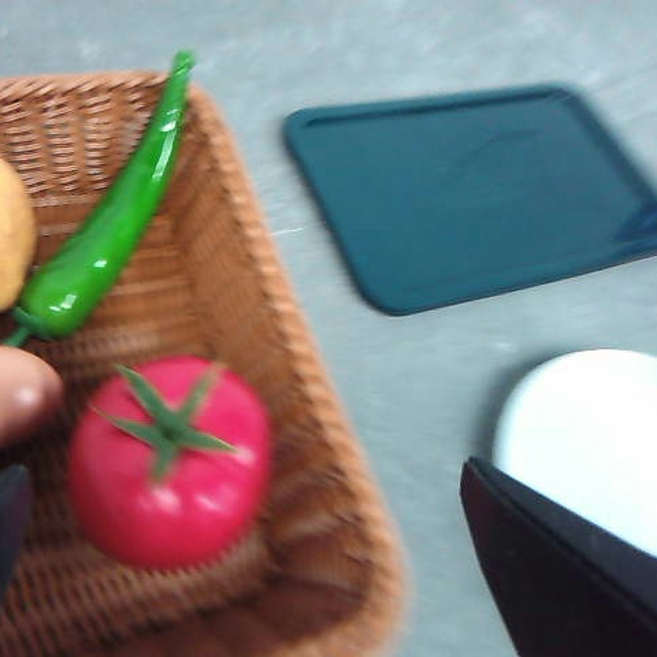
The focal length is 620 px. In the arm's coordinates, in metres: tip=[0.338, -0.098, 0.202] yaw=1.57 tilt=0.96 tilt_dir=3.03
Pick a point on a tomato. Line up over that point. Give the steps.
Tomato: pixel (171, 464)
Spot straight below the gripper: (193, 620)
Gap right in the image ≈ -0.015 m
Gap up in the image ≈ 0.039 m
Image right, in the arm's axes = (cos(yaw), sin(yaw)) = (cos(1.57), sin(1.57)) = (0.001, 1.000)
Image up, in the arm's axes = (-sin(yaw), cos(yaw)) = (-1.000, 0.001)
Move = gap right × image right + gap up × image up = -0.015 × (0.001, 1.000) + 0.039 × (-1.000, 0.001) = (-0.039, -0.015) m
Target = tip + move = (0.338, -0.098) + (-0.039, -0.015) = (0.299, -0.113) m
Length of the move = √((-0.039)² + (-0.015)²) = 0.042 m
Already lined up (within 0.02 m)? 0.042 ≥ 0.02, so no
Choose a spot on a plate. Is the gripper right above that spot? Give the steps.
Plate: pixel (601, 438)
Spot straight below the gripper: (193, 620)
Gap right in the image ≈ 0.224 m
Gap up in the image ≈ 0.099 m
Image right, in the arm's axes = (cos(yaw), sin(yaw)) = (cos(1.57), sin(1.57)) = (0.001, 1.000)
Image up, in the arm's axes = (-sin(yaw), cos(yaw)) = (-1.000, 0.001)
Move = gap right × image right + gap up × image up = 0.224 × (0.001, 1.000) + 0.099 × (-1.000, 0.001) = (-0.099, 0.224) m
Target = tip + move = (0.338, -0.098) + (-0.099, 0.224) = (0.239, 0.126) m
Length of the move = √((-0.099)² + 0.224²) = 0.245 m
Lined up (within 0.02 m)? 0.245 ≥ 0.02, so no
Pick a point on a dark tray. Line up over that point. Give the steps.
Dark tray: pixel (471, 192)
Spot straight below the gripper: (193, 620)
Gap right in the image ≈ 0.179 m
Gap up in the image ≈ 0.272 m
Image right, in the arm's axes = (cos(yaw), sin(yaw)) = (cos(1.57), sin(1.57)) = (0.001, 1.000)
Image up, in the arm's axes = (-sin(yaw), cos(yaw)) = (-1.000, 0.001)
Move = gap right × image right + gap up × image up = 0.179 × (0.001, 1.000) + 0.272 × (-1.000, 0.001) = (-0.272, 0.179) m
Target = tip + move = (0.338, -0.098) + (-0.272, 0.179) = (0.066, 0.081) m
Length of the move = √((-0.272)² + 0.179²) = 0.326 m
Already lined up (within 0.02 m)? 0.326 ≥ 0.02, so no
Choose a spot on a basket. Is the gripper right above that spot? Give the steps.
Basket: pixel (252, 288)
Spot straight below the gripper: (193, 620)
Gap right in the image ≈ 0.018 m
Gap up in the image ≈ 0.137 m
Image right, in the arm's axes = (cos(yaw), sin(yaw)) = (cos(1.57), sin(1.57)) = (0.001, 1.000)
Image up, in the arm's axes = (-sin(yaw), cos(yaw)) = (-1.000, 0.001)
Move = gap right × image right + gap up × image up = 0.018 × (0.001, 1.000) + 0.137 × (-1.000, 0.001) = (-0.137, 0.018) m
Target = tip + move = (0.338, -0.098) + (-0.137, 0.018) = (0.201, -0.080) m
Length of the move = √((-0.137)² + 0.018²) = 0.138 m
Lined up (within 0.02 m)? 0.138 ≥ 0.02, so no
